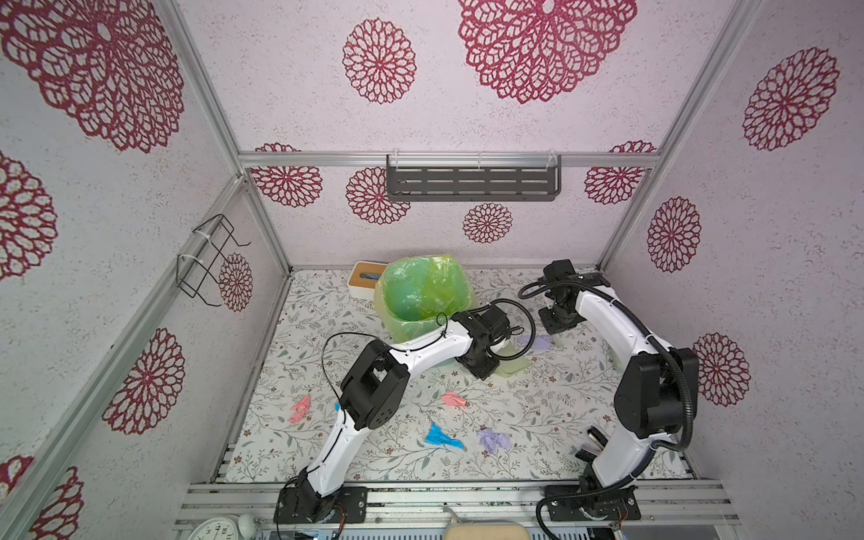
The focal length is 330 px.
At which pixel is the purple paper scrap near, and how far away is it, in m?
(492, 439), 0.837 m
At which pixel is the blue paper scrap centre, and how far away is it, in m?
(435, 434), 0.859 m
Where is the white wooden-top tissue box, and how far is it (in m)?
(363, 277), 1.133 m
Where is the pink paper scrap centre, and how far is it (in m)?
(450, 398), 0.906 m
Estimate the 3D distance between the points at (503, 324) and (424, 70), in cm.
62.5
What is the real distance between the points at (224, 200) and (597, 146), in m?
1.027
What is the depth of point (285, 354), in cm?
101.1
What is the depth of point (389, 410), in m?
0.566
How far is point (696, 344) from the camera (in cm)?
85.8
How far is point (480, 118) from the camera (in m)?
0.877
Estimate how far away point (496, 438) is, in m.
0.844
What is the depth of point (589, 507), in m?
0.697
